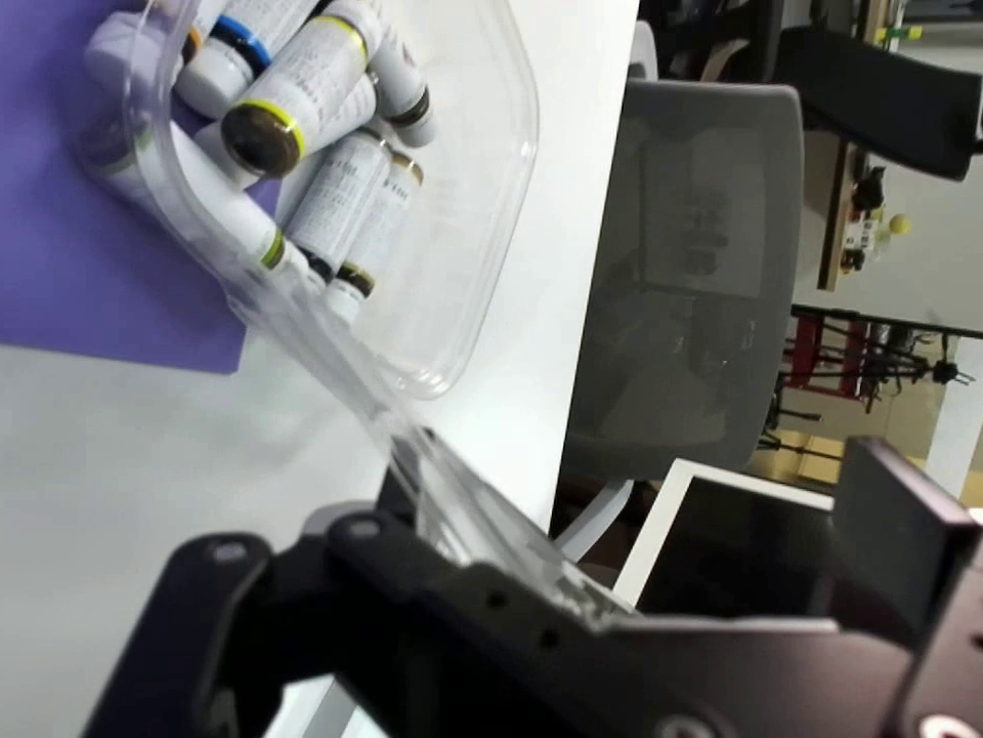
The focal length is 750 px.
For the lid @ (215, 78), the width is 0.02m.
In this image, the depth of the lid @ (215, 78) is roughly 0.22m.
